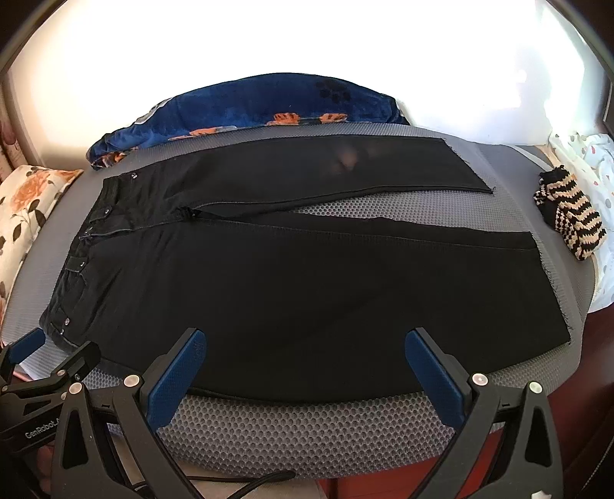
| depth to the spot at pixel (431, 316) (cm) | 20.7 |
| distance between the blue blanket seen at (246, 111) and the spot at pixel (431, 316) (cm) | 48.2 |
| nearer of the blue blanket seen at (246, 111) and the spot at pixel (450, 409) | spot at pixel (450, 409) |
| lens-to-spot at pixel (254, 82) distance (cm) | 38.5 |
| the spot at pixel (328, 128) or the spot at pixel (330, 277) nearer camera | spot at pixel (330, 277) |
